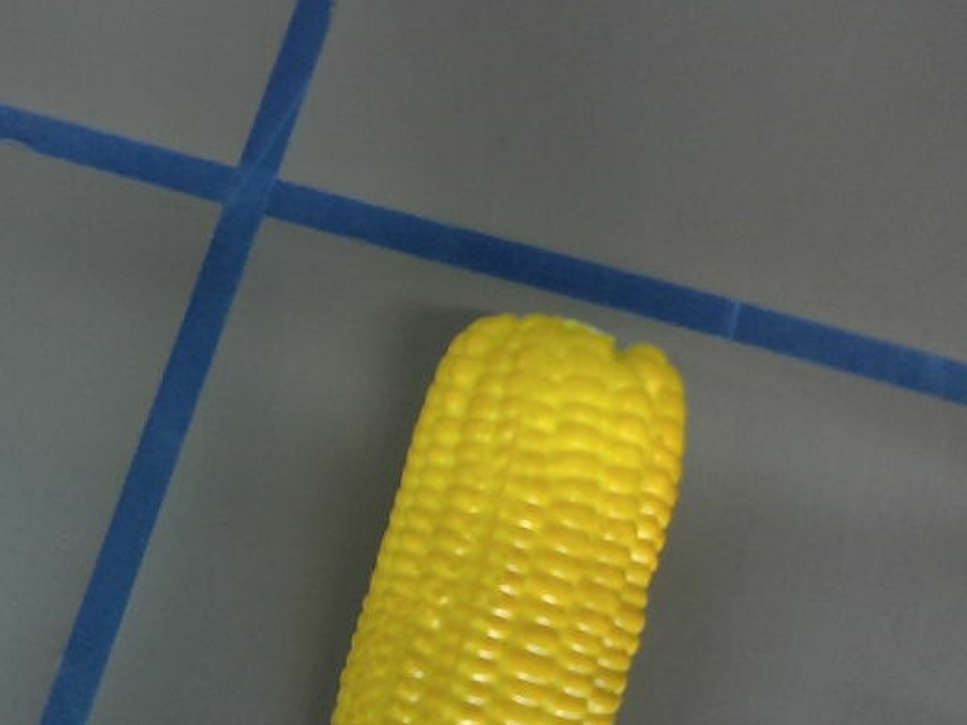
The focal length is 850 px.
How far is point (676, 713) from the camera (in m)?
0.184
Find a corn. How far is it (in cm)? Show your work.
Location: (497, 637)
Edges: (371, 584), (629, 659)
Apparent span = sqrt((629 - 371)^2 + (659 - 584)^2) = 269 px
True span: about 4.8 cm
Depth = focal length * true span / apparent span = 850 * 4.8 / 269 = 15.2 cm
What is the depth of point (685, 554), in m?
0.190
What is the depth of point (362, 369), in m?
0.198
